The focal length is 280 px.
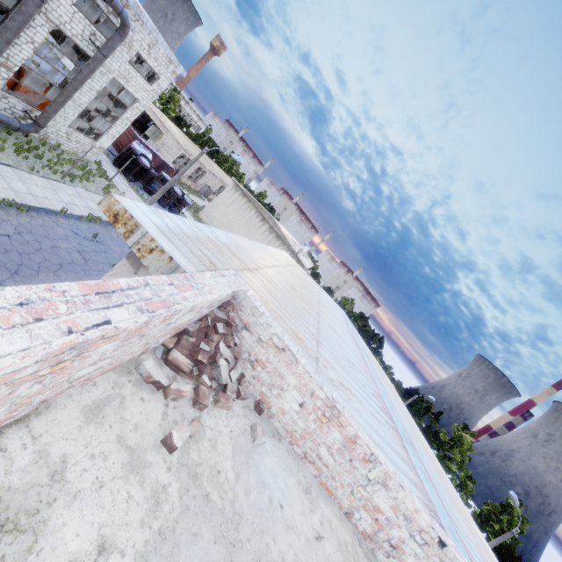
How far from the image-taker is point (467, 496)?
35.5 m

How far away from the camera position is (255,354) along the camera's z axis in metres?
3.58

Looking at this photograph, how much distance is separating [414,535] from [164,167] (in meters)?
39.8

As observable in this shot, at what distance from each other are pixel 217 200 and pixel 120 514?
141 feet

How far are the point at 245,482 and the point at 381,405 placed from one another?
5.64 metres

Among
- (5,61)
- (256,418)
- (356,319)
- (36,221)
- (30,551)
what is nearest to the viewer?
(30,551)

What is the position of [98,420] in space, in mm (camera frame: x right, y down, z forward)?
(-1193, 911, 1840)

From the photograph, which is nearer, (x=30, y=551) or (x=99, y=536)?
(x=30, y=551)

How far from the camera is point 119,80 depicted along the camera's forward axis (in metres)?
20.9

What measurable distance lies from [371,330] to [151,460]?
213 feet

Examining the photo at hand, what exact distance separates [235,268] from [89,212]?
1835 cm

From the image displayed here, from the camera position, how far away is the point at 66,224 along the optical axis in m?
16.5

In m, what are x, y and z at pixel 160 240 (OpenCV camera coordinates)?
(-1.77, -0.60, 4.12)

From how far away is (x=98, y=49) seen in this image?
17500 mm

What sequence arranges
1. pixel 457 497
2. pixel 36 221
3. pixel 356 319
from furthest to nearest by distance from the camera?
pixel 356 319 > pixel 36 221 > pixel 457 497

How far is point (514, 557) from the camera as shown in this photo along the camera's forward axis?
21250mm

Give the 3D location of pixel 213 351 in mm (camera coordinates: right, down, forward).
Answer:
(-759, 799, 3176)

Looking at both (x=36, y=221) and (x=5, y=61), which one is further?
(x=5, y=61)

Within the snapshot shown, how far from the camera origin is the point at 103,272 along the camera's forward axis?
1627cm

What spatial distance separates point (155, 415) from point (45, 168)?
23.4 m

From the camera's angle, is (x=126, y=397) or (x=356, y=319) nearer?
(x=126, y=397)

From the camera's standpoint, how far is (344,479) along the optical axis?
3.52m

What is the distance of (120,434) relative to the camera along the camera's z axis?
1896 millimetres
